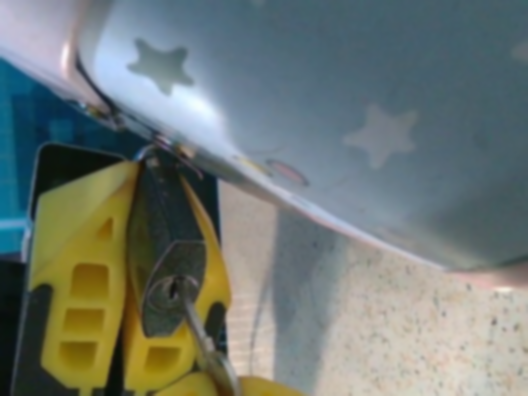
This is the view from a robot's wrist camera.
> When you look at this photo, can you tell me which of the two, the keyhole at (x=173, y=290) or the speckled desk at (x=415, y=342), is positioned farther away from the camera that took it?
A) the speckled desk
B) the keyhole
A) the speckled desk
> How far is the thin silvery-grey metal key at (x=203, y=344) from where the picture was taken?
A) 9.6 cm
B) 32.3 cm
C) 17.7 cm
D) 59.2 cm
A) 9.6 cm
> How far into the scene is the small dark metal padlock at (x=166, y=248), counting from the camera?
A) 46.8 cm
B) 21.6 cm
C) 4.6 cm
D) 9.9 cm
D) 9.9 cm
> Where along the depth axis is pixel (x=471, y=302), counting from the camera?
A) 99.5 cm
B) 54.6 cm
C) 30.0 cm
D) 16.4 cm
D) 16.4 cm
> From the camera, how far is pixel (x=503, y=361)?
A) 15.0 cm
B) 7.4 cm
A) 15.0 cm
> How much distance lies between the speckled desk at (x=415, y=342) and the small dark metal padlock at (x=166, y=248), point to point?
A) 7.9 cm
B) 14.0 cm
B) 14.0 cm
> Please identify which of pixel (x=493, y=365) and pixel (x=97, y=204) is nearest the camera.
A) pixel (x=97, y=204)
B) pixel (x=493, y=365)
A) pixel (x=97, y=204)
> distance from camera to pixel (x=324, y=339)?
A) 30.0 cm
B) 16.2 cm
A) 30.0 cm
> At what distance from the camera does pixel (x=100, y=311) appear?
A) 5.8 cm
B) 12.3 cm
B) 12.3 cm
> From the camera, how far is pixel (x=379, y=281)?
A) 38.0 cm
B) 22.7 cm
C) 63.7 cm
B) 22.7 cm
